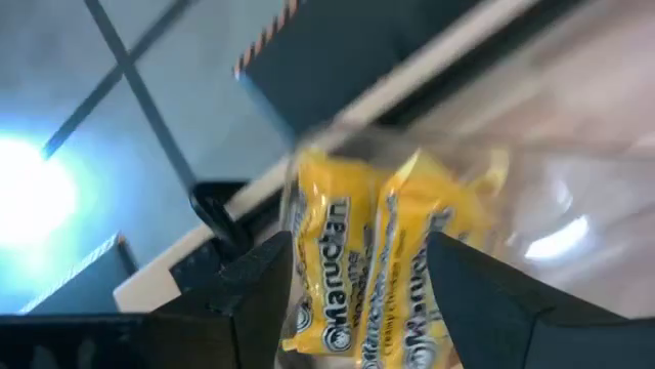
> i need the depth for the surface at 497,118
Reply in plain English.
The camera sees the surface at 497,118 at a depth of 242 millimeters.
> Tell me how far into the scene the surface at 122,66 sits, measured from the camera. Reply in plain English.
The z-distance from the camera to the surface at 122,66 is 1378 millimeters.
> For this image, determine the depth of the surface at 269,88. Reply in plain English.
Measured from the camera, the surface at 269,88 is 312 millimeters away.
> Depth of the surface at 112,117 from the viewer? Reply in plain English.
From the lens, the surface at 112,117 is about 1401 millimeters away.
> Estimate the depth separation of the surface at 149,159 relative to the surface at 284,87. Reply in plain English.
The surface at 149,159 is farther from the camera than the surface at 284,87 by 1021 millimeters.
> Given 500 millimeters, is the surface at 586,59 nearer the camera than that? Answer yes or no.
Yes
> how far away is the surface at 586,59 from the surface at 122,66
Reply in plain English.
Taking depth into account, the surface at 122,66 and the surface at 586,59 are 1616 millimeters apart.
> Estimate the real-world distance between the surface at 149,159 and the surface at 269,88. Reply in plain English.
The direct distance between the surface at 149,159 and the surface at 269,88 works out to 1216 millimeters.
